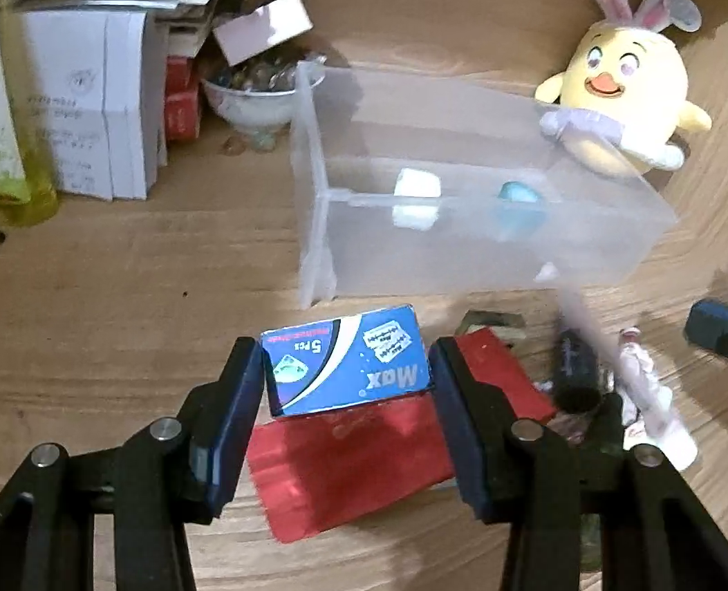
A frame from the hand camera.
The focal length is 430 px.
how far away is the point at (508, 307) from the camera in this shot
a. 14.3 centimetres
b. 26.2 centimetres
b
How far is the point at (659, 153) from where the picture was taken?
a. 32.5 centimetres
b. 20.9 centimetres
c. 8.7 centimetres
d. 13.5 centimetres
a
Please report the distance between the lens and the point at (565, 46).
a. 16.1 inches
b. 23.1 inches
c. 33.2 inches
a
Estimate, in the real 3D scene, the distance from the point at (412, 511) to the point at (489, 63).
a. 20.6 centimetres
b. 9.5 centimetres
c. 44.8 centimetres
c
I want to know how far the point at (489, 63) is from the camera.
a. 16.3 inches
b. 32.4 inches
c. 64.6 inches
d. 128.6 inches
a
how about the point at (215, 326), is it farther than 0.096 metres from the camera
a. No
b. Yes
b
